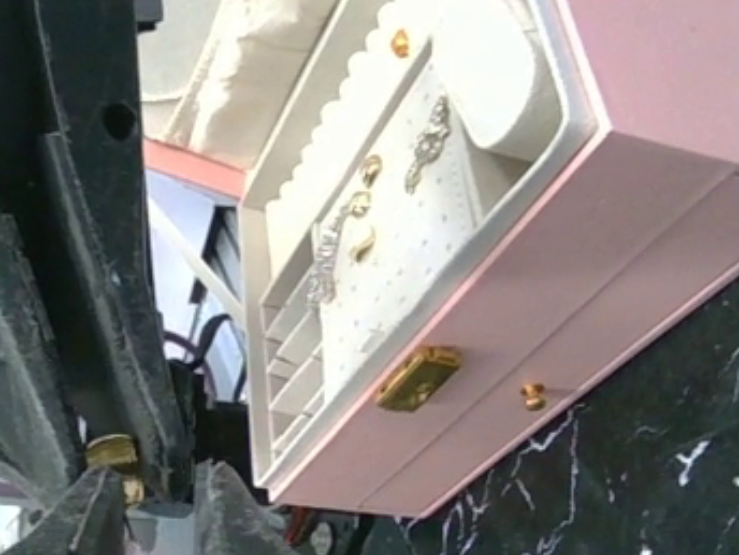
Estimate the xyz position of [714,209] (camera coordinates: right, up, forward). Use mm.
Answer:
(91, 17, 276)

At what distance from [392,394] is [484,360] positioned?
33mm

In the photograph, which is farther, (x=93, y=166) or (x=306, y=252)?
(x=306, y=252)

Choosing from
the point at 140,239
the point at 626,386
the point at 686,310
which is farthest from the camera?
the point at 626,386

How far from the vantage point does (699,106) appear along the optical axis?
0.271 meters

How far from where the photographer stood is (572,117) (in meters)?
0.247

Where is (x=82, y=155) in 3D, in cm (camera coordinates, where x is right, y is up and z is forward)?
(-5.6, 2.4, 17.8)

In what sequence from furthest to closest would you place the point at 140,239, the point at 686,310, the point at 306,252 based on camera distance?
the point at 306,252
the point at 686,310
the point at 140,239

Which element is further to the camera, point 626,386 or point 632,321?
point 626,386

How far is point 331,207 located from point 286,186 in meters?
0.082

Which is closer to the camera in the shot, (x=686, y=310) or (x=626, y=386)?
(x=686, y=310)

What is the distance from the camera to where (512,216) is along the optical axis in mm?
270

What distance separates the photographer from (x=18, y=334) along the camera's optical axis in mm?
151

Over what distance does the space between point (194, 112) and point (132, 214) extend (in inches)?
12.18

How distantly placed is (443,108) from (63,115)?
16.6 cm

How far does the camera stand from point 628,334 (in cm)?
32.2

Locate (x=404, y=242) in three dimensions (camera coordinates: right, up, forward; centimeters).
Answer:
(1.1, 1.2, 33.3)

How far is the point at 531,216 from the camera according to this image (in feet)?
0.873

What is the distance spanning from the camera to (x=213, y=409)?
21.35 inches

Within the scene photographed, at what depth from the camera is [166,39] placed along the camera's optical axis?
44.6cm

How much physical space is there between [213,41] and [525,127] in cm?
21.4

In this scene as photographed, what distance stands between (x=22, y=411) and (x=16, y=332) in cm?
1.5

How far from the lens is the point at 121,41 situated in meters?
0.194
